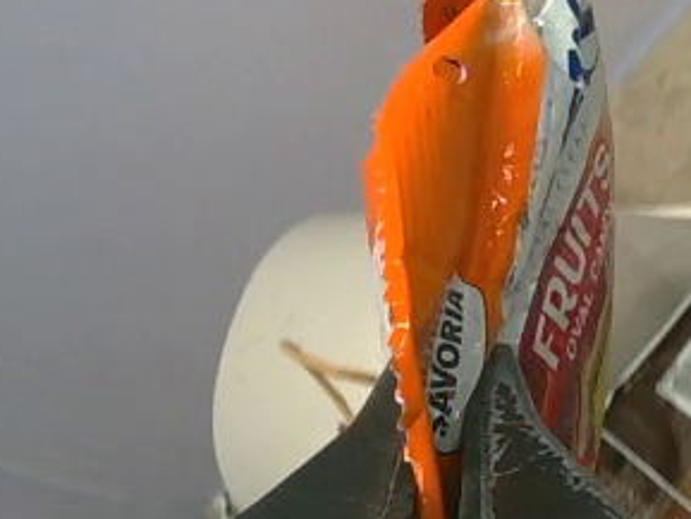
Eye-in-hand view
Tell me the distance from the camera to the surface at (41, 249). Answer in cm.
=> 68.5 centimetres
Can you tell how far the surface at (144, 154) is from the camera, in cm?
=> 67.2 centimetres
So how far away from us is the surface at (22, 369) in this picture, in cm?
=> 73.6 centimetres
